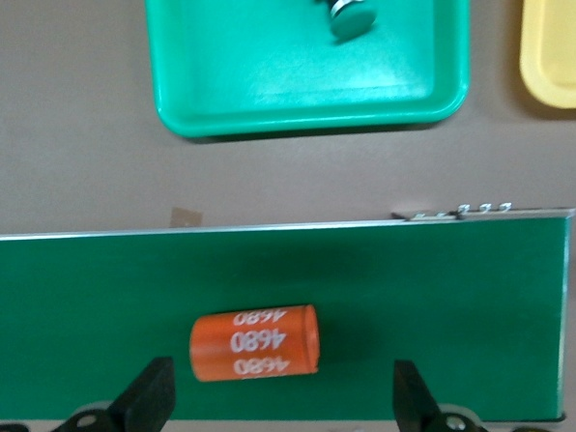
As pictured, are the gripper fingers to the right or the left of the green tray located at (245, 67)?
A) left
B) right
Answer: B
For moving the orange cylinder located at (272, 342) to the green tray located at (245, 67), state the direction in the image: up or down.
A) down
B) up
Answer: B
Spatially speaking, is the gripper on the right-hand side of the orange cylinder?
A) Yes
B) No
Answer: A
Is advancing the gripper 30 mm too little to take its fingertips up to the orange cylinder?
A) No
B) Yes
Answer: B
